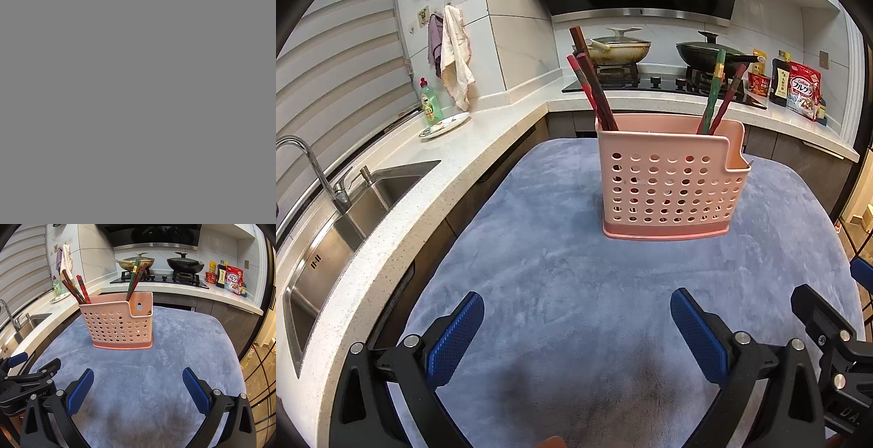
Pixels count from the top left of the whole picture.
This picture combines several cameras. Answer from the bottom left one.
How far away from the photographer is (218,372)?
223mm

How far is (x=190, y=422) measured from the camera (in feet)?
0.482

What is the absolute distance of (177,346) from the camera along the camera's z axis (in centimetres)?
30.9

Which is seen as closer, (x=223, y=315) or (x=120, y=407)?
(x=120, y=407)

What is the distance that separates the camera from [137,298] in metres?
0.277

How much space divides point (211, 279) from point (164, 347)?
3.152 ft

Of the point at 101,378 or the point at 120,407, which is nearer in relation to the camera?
the point at 120,407

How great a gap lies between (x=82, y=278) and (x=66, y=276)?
0.666 meters

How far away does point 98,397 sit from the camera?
204mm

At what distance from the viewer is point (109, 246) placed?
87.3 centimetres

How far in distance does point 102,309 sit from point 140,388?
19.6 cm

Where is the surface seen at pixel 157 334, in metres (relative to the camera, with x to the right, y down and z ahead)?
(0.064, -0.006, 0.357)

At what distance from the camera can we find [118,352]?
309 mm

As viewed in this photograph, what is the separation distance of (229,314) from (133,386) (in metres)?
0.793

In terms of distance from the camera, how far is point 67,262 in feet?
1.953

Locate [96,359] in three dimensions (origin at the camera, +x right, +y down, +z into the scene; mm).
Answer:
(-117, 67, 288)

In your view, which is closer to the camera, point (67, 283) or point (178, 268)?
point (67, 283)
